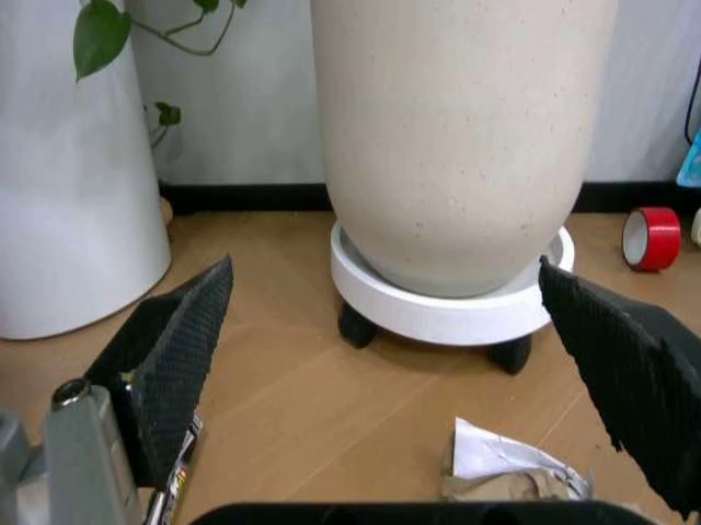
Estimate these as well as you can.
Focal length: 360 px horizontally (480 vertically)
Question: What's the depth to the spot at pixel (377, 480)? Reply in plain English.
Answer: The spot at pixel (377, 480) lies at roughly 40.9 centimeters from the camera.

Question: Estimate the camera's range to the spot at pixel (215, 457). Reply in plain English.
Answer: Along the camera's viewing axis, the spot at pixel (215, 457) is 44.5 centimeters out.

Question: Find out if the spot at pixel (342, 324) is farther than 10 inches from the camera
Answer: Yes.

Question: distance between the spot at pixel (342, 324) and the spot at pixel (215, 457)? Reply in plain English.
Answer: The segment joining the spot at pixel (342, 324) and the spot at pixel (215, 457) has a length of 23.3 centimeters.

